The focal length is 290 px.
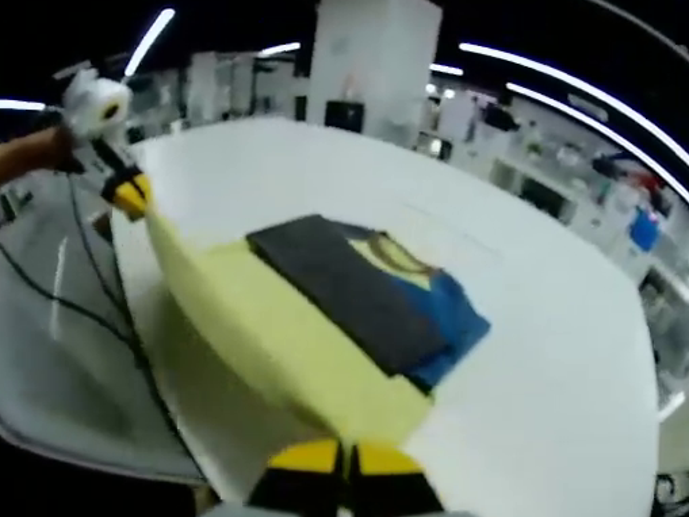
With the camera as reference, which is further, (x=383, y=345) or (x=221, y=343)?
(x=383, y=345)

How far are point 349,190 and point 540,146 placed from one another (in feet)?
18.682

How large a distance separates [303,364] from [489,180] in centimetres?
248.0

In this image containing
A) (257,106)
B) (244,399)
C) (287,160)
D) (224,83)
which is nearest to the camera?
(244,399)

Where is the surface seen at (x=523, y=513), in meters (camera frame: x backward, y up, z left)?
(-0.132, -0.211, -0.162)

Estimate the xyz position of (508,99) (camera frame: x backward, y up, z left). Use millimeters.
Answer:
(-3724, 2870, -2732)

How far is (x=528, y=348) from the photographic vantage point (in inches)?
12.11

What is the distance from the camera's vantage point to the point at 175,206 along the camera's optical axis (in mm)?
519

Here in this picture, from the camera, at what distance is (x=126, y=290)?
302mm

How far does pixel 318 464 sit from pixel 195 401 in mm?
181

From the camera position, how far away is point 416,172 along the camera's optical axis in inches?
35.81

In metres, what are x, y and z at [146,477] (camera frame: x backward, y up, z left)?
(-0.111, -0.137, 0.135)

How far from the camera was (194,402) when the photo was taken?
20.0 centimetres

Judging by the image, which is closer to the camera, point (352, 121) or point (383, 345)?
point (383, 345)

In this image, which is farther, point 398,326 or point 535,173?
point 535,173

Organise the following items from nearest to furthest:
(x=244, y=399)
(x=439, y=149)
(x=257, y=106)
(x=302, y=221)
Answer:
(x=244, y=399), (x=302, y=221), (x=439, y=149), (x=257, y=106)

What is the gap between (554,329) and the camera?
347 mm

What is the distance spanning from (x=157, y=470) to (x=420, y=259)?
16.93 inches

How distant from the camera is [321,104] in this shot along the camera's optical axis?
115.76 inches

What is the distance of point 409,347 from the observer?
28.1 cm

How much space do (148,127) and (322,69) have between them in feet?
12.357

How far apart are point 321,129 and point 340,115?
1.385 metres

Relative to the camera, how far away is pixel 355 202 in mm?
602
